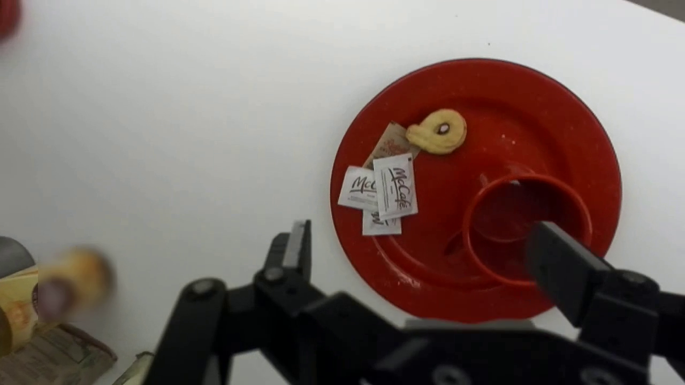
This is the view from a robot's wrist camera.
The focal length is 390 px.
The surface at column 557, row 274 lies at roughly 13.6 cm from the camera.
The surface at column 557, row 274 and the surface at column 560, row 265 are 0.4 cm apart.
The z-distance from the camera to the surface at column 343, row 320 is 9.0 cm.
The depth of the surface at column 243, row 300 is 11.2 cm.
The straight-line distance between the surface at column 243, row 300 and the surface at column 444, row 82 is 30.4 cm.
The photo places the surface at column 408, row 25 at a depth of 37.7 cm.
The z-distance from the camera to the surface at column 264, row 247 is 46.5 cm.
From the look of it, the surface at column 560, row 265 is 13.4 cm from the camera.
